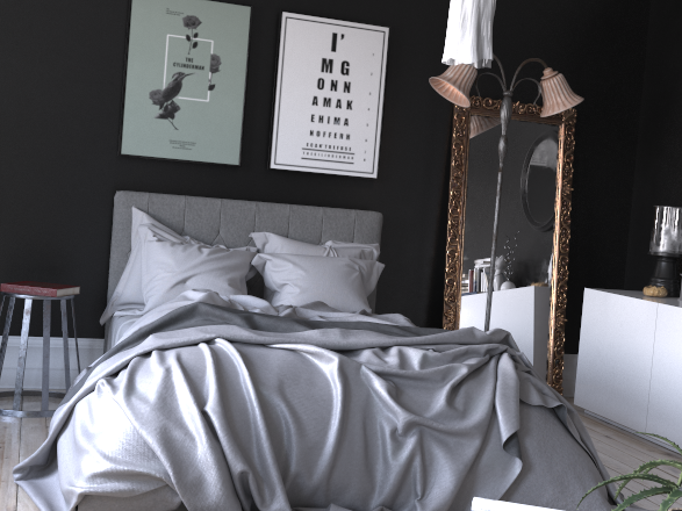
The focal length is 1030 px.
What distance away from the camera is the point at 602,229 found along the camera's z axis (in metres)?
7.81

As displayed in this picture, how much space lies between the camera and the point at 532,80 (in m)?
7.56

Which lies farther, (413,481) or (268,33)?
(268,33)

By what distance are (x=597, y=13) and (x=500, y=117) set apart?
115 centimetres

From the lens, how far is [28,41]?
659cm

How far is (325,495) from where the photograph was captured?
428 centimetres

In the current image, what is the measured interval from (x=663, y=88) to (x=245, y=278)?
11.3 feet

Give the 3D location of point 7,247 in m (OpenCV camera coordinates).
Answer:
(-2.08, -0.05, 6.64)

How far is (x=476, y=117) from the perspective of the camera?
7.42 meters

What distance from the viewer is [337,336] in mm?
4899

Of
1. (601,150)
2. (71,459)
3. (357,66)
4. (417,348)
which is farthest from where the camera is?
(601,150)

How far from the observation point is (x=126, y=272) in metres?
6.56

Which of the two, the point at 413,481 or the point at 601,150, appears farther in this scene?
the point at 601,150

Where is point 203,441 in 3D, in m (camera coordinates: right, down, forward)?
(-0.53, 0.73, 4.08)

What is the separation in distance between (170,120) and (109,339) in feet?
4.84

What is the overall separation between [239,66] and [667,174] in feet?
10.4

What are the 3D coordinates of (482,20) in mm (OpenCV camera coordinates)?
(478, -793, 3444)

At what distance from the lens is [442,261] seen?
24.5ft

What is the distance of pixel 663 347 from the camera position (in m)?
6.23

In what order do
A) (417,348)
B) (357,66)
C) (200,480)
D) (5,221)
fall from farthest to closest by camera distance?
(357,66) → (5,221) → (417,348) → (200,480)

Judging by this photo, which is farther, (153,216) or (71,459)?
(153,216)

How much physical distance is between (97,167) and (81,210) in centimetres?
29

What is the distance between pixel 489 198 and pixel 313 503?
12.0 ft
